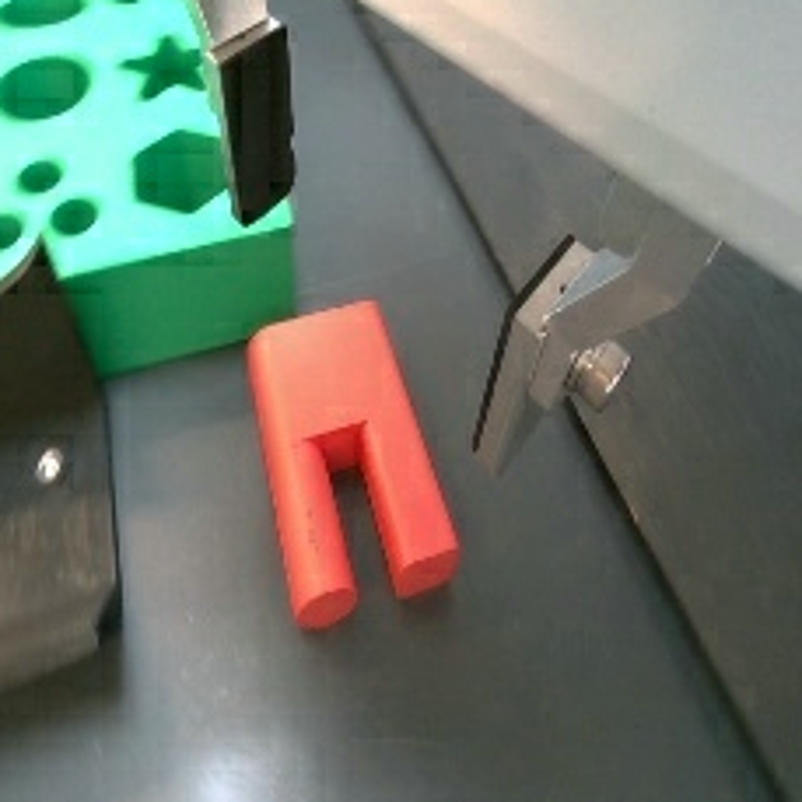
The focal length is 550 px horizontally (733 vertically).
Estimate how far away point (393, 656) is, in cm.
20.4
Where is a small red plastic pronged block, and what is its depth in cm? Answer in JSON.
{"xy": [330, 393], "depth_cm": 23.0}
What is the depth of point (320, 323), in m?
0.249
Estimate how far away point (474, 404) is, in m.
0.259
